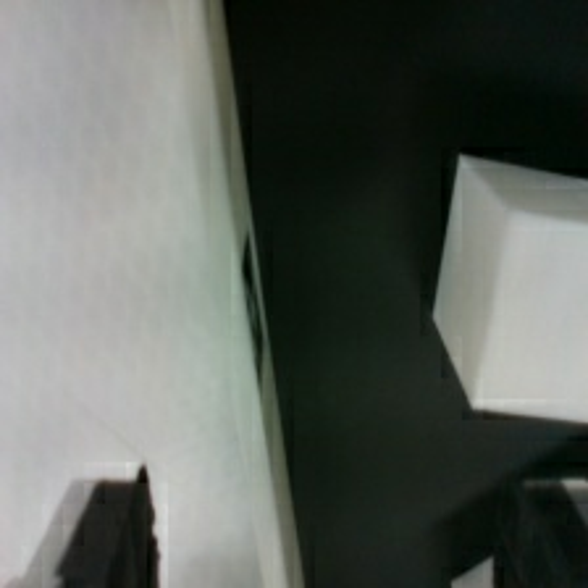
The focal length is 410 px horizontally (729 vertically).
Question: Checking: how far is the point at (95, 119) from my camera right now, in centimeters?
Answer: Around 11.4 cm.

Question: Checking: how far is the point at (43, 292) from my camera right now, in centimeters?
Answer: Around 12.4 cm.

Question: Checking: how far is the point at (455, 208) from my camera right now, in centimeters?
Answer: Around 12.4 cm.

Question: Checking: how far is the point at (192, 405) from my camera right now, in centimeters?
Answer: Around 13.6 cm.

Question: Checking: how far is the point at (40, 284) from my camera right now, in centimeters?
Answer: Around 12.4 cm.

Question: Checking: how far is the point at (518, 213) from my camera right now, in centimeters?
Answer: Around 9.8 cm.

